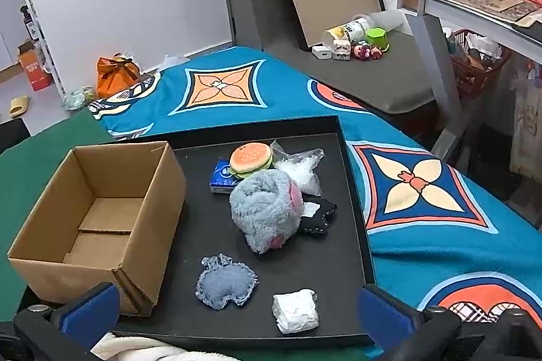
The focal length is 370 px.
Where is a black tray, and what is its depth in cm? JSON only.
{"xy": [355, 227], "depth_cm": 43.5}
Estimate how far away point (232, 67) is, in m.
0.784
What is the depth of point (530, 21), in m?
0.329
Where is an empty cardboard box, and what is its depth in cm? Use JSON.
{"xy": [107, 217], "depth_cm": 49.9}
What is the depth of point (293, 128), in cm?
56.4
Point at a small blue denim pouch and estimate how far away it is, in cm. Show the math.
Pixel: (226, 282)
Endpoints: (200, 273), (250, 296)
Span in pixels = √((250 - 200)² + (296 - 273)²) = 55 px
Real span ≈ 6.1 cm
Depth = focal length · real span / span in pixels = 370 · 6.1 / 55 = 41.0 cm
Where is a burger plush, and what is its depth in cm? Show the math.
Pixel: (250, 160)
Endpoints: (229, 167), (272, 149)
Span in pixels = √((272 - 229)² + (167 - 149)²) = 47 px
Real span ≈ 6.1 cm
Depth = focal length · real span / span in pixels = 370 · 6.1 / 47 = 48.0 cm
